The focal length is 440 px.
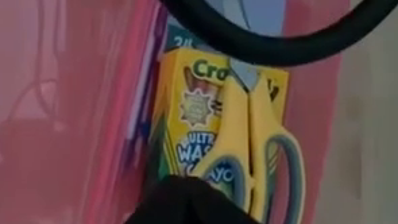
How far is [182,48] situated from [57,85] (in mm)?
85

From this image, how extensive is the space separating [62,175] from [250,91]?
126mm

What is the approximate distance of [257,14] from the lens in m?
0.302

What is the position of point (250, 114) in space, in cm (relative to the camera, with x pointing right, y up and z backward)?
(2.9, -0.1, -25.8)

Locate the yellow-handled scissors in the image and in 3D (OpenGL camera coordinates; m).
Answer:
(255, 142), at (0.032, -0.018, -0.255)

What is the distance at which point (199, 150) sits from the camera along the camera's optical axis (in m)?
0.249

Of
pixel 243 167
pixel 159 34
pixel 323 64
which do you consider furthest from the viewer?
pixel 323 64

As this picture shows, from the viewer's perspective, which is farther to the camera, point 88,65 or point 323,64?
point 323,64

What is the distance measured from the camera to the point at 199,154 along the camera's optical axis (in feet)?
0.816

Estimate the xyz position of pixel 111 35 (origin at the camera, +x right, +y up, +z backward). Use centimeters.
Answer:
(-5.8, 4.9, -28.2)

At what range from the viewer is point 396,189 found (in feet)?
1.066

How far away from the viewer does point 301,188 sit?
269 mm

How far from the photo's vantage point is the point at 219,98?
25.4 centimetres

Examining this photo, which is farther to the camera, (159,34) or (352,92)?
(352,92)

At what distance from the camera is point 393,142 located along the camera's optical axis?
1.076 ft

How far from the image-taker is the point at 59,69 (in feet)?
0.891

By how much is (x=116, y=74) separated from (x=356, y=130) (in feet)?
0.567

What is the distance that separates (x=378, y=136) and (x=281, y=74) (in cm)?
10.4
